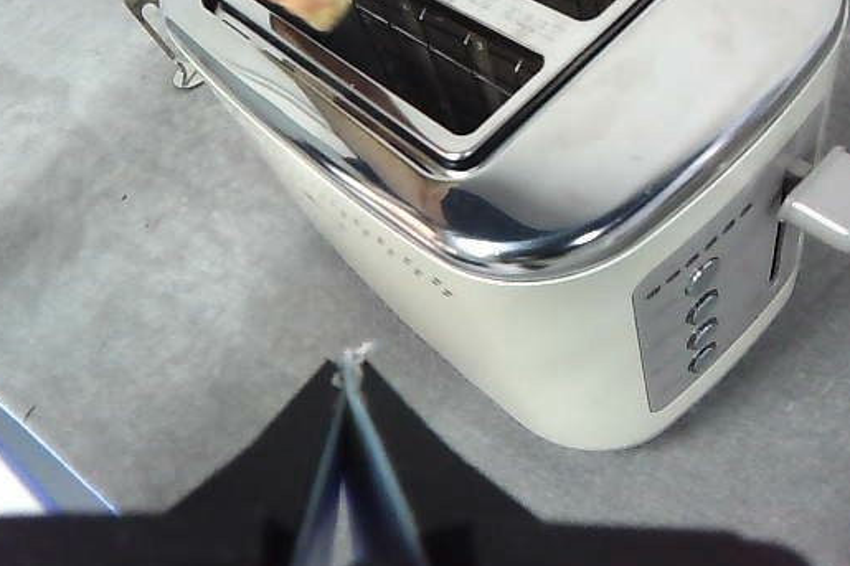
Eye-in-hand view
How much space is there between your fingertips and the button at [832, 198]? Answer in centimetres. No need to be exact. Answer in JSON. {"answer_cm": 17}
